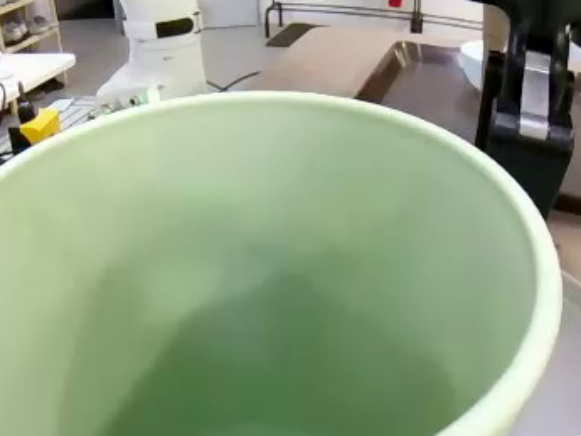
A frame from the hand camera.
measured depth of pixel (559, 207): 49cm.
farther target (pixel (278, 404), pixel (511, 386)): Pixel (278, 404).
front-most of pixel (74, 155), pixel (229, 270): Pixel (74, 155).
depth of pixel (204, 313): 13cm.
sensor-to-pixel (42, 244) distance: 10cm.
